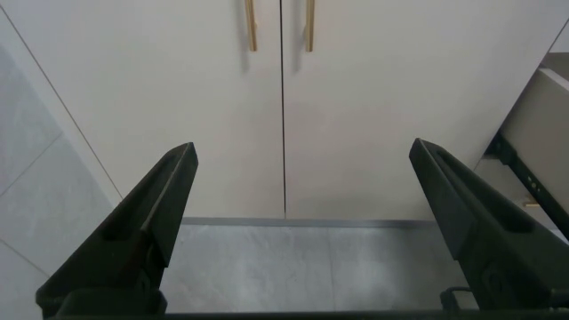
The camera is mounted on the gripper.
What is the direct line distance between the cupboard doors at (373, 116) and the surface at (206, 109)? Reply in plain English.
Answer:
It's about 295 mm.
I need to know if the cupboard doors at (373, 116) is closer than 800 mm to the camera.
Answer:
Yes.
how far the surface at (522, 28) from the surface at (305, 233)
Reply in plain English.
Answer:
636 mm
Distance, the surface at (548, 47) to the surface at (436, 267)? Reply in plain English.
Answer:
They're about 550 mm apart.
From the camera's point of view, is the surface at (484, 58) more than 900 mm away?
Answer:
No.
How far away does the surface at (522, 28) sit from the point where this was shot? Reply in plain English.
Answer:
That's 396 mm.
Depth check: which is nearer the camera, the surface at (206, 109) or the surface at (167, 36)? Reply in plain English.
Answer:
I'd say the surface at (167, 36).
